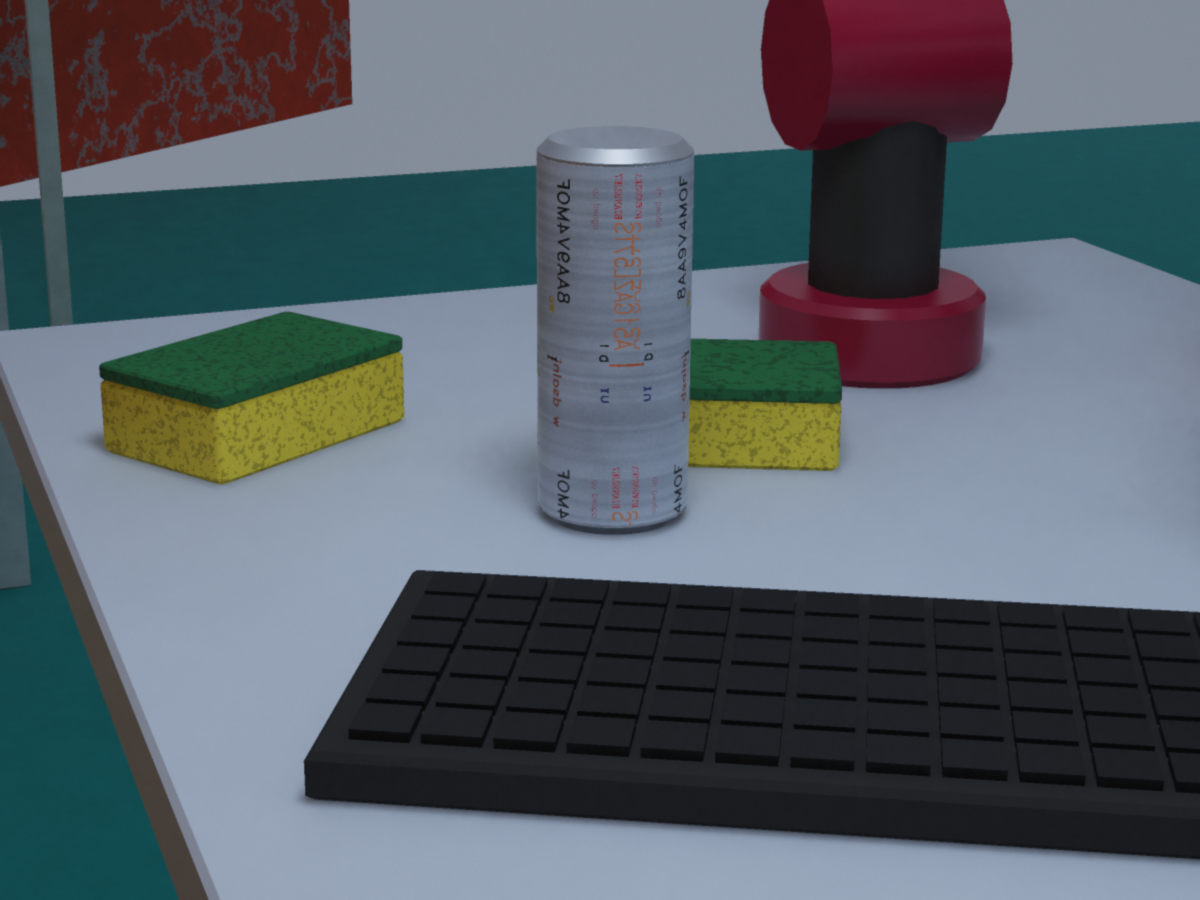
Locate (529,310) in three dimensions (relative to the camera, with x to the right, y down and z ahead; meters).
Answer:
(-0.034, -0.068, 1.013)

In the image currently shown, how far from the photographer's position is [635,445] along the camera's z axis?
71.1cm

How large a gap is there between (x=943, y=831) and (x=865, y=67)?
0.42m

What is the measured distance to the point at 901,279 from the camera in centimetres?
89.5

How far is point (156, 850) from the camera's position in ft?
6.61

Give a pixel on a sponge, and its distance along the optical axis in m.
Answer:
(251, 395), 0.771 m

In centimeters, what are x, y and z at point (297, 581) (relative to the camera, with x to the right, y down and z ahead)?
(-9.9, 4.3, 68.2)

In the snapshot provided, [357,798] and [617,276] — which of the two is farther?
[617,276]

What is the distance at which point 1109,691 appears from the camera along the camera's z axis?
0.56 m

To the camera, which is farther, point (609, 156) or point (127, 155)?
point (127, 155)

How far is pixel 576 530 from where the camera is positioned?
72.8 centimetres

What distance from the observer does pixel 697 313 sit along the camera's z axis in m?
1.01

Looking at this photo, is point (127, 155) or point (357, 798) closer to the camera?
point (357, 798)

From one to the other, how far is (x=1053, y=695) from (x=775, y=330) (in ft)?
1.21

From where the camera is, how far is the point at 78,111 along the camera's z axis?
524.4 cm

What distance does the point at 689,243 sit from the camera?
0.71 metres

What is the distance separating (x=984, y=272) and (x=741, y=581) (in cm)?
45.7

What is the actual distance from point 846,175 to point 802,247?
3625 mm
